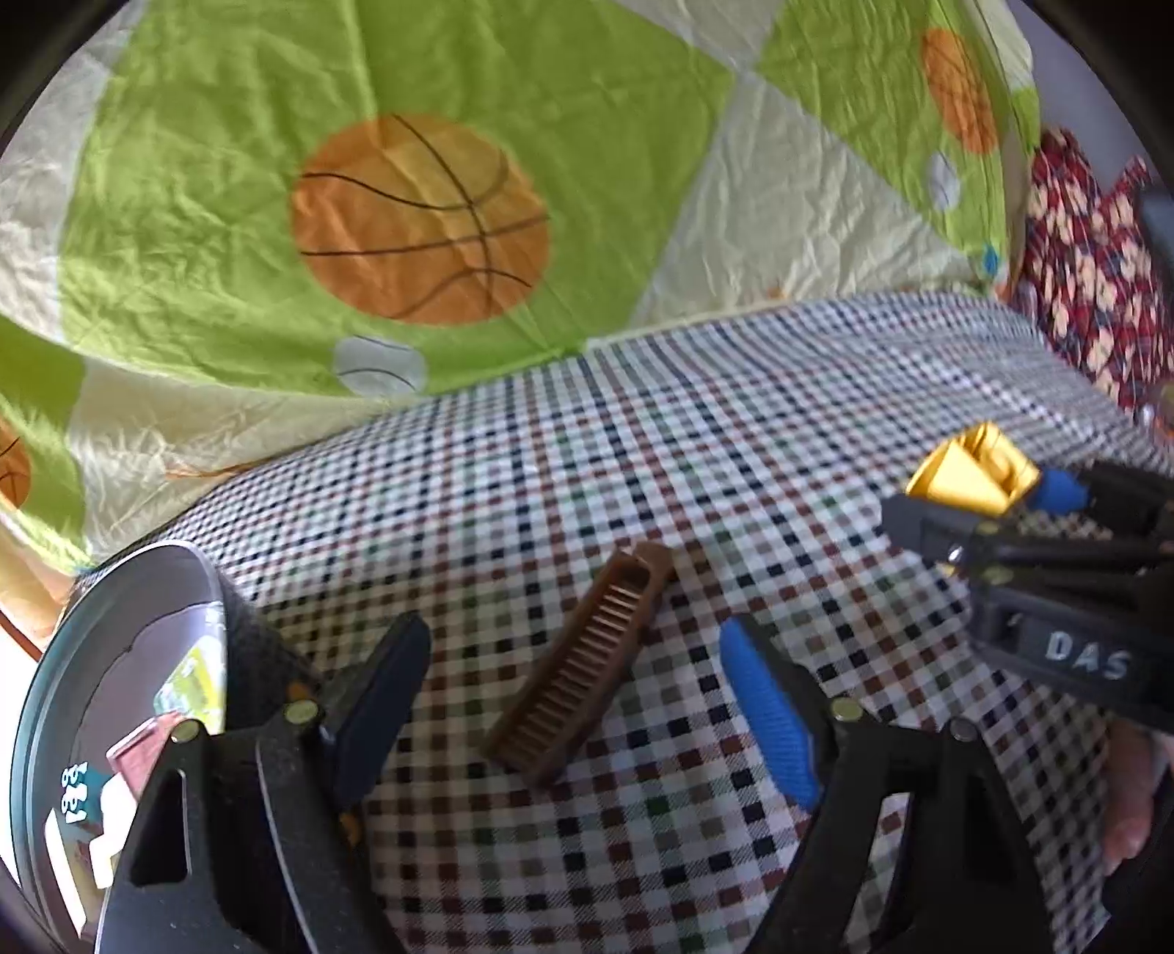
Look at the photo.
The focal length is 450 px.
Is the brown comb small enough across to fit a 4.1 cm opening? Return a boolean.
true
Depth of the small yellow toy from the viewer? Use cm.
~10.2 cm
